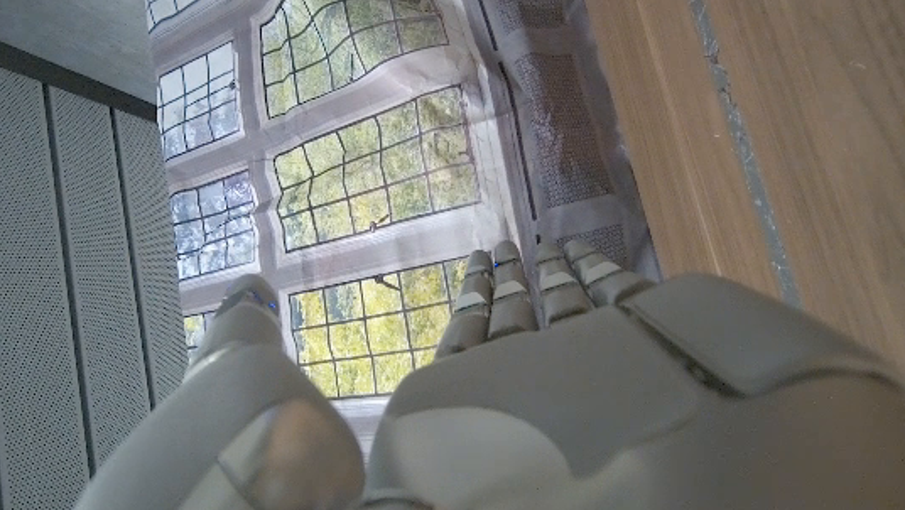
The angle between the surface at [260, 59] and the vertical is 6 deg.
